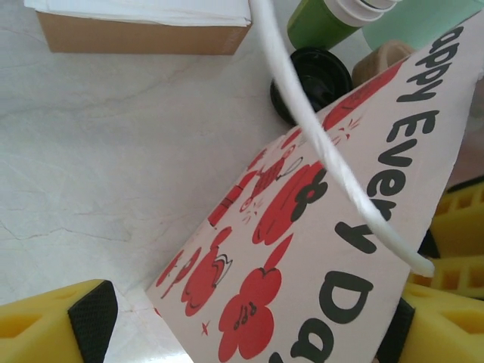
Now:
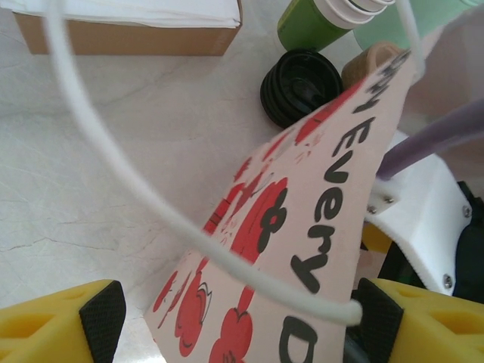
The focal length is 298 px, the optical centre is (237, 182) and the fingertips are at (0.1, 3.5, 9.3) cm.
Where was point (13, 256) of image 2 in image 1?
[31, 245]
